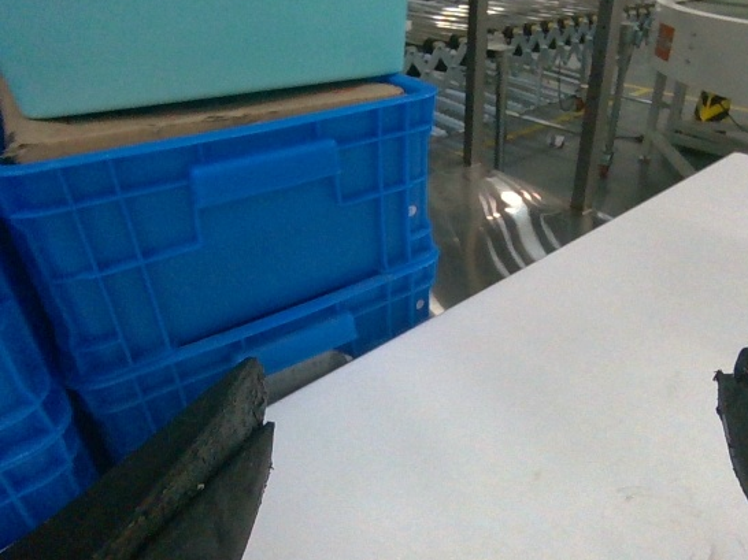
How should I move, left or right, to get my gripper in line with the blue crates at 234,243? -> left
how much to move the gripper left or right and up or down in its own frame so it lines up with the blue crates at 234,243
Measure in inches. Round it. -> left 6 inches; down 5 inches
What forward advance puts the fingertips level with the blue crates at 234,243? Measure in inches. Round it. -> 11 inches
